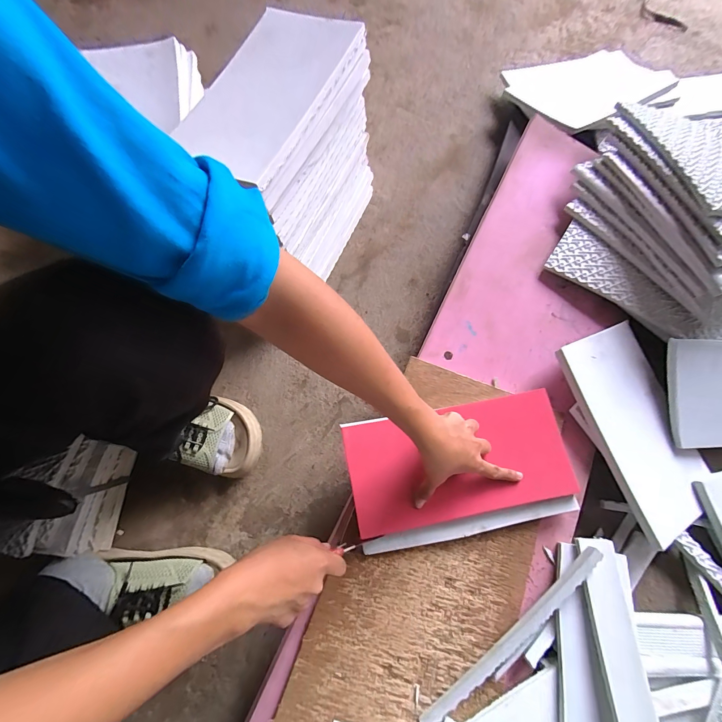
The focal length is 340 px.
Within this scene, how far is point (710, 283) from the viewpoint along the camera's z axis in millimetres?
450

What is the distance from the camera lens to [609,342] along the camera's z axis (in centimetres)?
49.9

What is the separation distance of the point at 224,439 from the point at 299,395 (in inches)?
5.09

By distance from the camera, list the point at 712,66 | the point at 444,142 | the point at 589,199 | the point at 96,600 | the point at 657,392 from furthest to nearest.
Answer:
1. the point at 712,66
2. the point at 444,142
3. the point at 589,199
4. the point at 657,392
5. the point at 96,600

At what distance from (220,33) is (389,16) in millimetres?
437

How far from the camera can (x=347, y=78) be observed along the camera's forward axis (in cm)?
42.7

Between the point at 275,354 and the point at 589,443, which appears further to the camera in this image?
the point at 275,354

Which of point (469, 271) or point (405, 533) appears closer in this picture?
point (405, 533)

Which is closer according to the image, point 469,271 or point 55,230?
point 55,230

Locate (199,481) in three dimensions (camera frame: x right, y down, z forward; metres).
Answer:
(-0.245, 0.182, 0.513)

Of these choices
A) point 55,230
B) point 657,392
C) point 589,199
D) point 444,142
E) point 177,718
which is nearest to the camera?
point 55,230

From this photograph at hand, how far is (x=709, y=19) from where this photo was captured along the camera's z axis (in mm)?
876

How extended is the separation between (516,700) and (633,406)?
38.9cm

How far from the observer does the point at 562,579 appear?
1.275 feet

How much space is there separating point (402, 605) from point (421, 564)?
0.05 meters

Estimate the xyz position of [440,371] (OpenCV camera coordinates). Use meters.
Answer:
(0.114, 0.015, 0.485)

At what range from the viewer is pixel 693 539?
44.5 cm

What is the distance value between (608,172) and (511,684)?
2.353 feet

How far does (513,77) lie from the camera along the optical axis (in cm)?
77.3

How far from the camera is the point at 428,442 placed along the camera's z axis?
321 mm

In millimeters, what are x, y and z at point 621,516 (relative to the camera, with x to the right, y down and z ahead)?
(361, 215, 468)

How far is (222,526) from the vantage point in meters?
0.49

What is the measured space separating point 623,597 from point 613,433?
7.46 inches
